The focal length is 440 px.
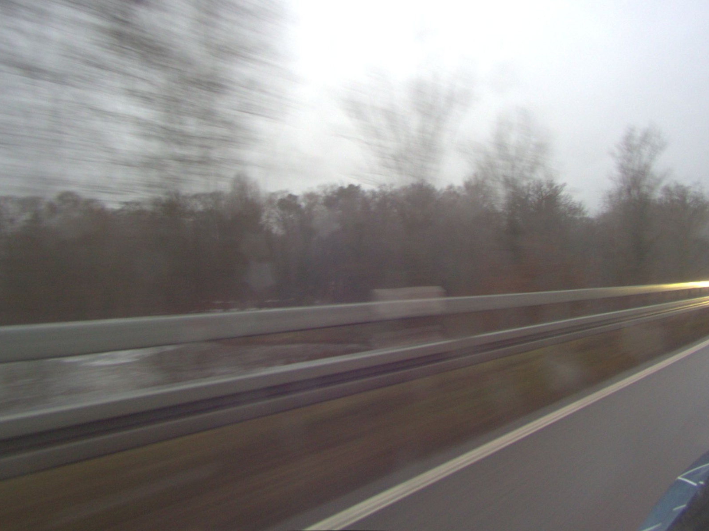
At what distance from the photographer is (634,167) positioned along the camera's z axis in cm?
2095

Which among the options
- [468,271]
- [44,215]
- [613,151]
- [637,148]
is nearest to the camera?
[44,215]

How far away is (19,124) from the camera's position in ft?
18.2

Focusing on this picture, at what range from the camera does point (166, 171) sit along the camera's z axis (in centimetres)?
838

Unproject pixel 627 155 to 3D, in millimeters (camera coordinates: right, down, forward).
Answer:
(13843, -5412, 22783)

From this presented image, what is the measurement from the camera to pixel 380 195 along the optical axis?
11.5m

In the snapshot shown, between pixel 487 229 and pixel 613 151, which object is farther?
pixel 613 151

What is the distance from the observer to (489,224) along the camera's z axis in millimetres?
15174

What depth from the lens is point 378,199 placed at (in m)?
11.4

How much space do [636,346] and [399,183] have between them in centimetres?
711

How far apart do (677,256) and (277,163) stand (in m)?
30.1

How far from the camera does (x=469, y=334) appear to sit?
11.0 metres

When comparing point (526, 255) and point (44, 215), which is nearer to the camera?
point (44, 215)

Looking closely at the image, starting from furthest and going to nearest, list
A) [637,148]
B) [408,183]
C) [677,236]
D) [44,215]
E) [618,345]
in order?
1. [677,236]
2. [637,148]
3. [408,183]
4. [618,345]
5. [44,215]

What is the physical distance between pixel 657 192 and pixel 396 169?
1527 centimetres

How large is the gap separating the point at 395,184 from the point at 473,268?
13.8 feet

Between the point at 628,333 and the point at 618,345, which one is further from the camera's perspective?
the point at 628,333

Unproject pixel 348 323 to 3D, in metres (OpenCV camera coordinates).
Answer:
(-0.94, 8.08, 63.95)

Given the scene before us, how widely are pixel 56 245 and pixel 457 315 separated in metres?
5.40

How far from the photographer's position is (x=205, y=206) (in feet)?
26.4

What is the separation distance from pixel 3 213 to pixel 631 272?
28.0 meters

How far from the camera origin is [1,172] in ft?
17.4

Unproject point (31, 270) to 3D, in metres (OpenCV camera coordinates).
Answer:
(-4.12, 0.06, 5.45)
